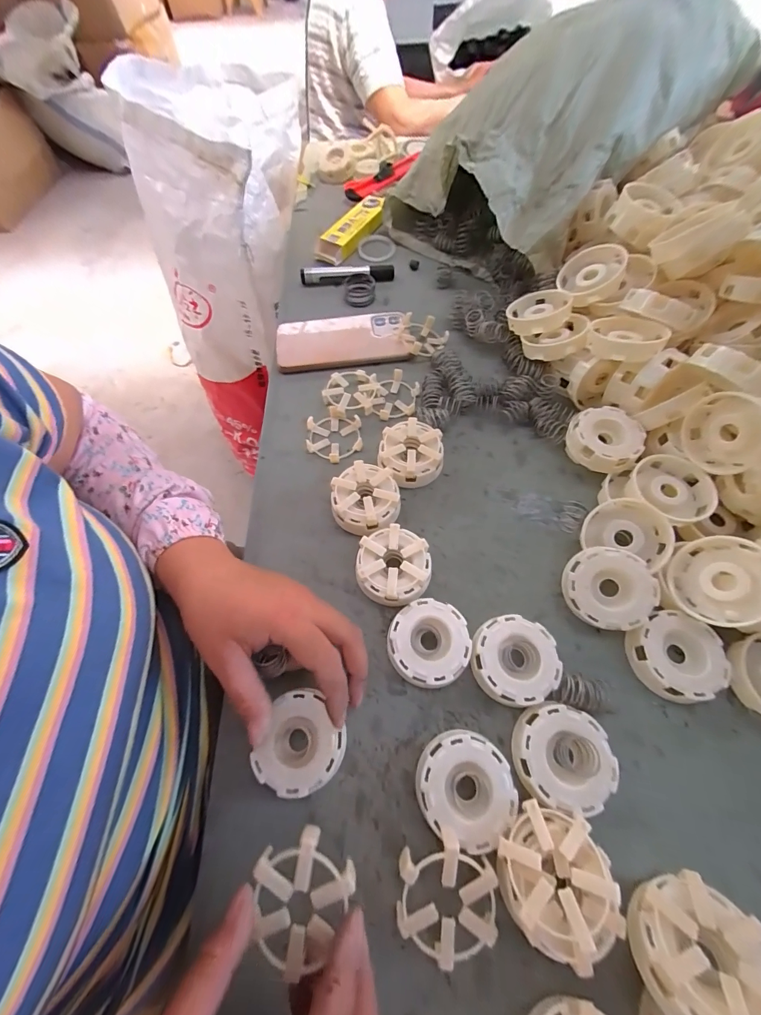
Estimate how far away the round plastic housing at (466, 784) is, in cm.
25.9
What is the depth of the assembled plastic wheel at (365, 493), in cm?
35.7
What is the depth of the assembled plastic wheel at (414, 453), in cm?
38.0
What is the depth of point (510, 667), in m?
0.286
